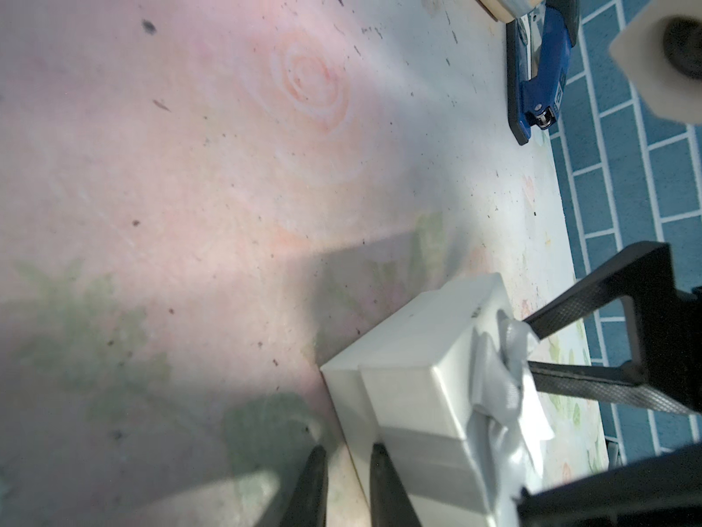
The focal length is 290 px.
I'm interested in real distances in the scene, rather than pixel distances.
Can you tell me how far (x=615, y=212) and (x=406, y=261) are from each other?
0.47 metres

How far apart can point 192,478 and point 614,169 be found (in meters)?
0.58

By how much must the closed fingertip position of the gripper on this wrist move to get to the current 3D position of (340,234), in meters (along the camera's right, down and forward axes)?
(-0.003, -0.066, 0.021)

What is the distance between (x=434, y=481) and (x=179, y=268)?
85mm

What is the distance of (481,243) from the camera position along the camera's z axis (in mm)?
206

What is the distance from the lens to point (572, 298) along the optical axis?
0.13 meters

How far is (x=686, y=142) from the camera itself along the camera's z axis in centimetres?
38.5

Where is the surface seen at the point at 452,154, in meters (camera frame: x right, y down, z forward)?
(0.064, -0.064, 0.192)

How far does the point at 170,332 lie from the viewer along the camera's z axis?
69 millimetres

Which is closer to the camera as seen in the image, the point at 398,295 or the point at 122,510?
the point at 122,510

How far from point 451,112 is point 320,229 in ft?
0.48

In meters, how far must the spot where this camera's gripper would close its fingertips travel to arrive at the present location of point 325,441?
0.008

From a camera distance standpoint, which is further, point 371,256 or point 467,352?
point 371,256

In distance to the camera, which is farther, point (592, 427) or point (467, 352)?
point (592, 427)

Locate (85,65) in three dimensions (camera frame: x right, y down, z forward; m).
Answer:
(-0.059, -0.041, 0.067)

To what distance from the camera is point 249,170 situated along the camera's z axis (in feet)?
0.30

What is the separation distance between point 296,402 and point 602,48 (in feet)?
1.95

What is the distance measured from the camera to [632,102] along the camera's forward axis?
1.374ft

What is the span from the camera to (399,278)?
0.13 m

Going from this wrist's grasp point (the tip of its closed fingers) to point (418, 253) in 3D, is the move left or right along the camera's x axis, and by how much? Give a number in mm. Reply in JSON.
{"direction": "right", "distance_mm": 34}

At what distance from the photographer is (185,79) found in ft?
0.27

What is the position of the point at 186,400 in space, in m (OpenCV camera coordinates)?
(-0.039, 0.031, 0.069)

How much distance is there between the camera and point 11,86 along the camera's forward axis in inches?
2.31

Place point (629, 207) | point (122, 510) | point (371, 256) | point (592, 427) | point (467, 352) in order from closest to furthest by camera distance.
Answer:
point (122, 510) → point (467, 352) → point (371, 256) → point (592, 427) → point (629, 207)

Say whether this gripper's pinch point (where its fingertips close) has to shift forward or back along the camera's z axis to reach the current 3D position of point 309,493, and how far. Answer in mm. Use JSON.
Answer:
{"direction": "back", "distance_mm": 23}

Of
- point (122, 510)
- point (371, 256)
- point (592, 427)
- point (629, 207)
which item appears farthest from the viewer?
point (629, 207)

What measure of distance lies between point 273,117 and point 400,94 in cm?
8.5
